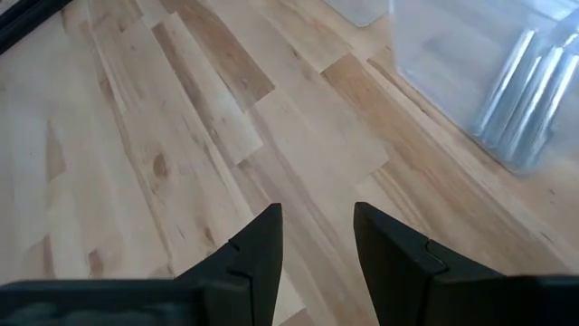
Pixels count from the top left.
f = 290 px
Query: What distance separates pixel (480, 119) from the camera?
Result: Somewhere near 241 mm.
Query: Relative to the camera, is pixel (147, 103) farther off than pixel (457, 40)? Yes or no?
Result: Yes.
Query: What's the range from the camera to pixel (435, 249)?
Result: Depth: 69 mm.
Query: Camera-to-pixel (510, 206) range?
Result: Close to 213 mm.
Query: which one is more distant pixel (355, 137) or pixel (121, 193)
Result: I'd go with pixel (121, 193).
